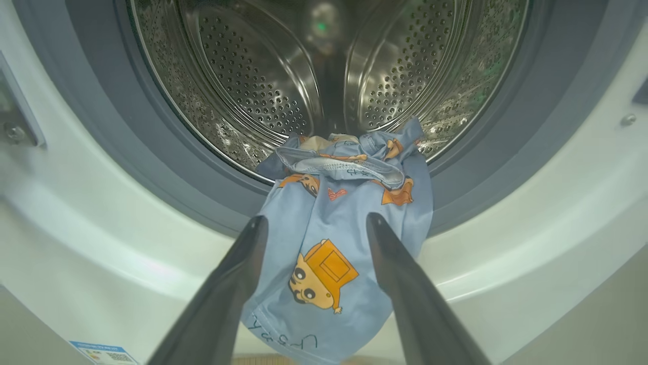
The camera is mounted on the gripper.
Q1. Is pixel (98,29) or is pixel (525,295) the farther one from the camera?
A1. pixel (525,295)

Q2. depth of pixel (311,213)
Give it in millimeters. Digits only.
A2. 177

Q3. Checking: how far is pixel (550,88) from pixel (311,213) (millimeters)? Digits only.
A3. 170

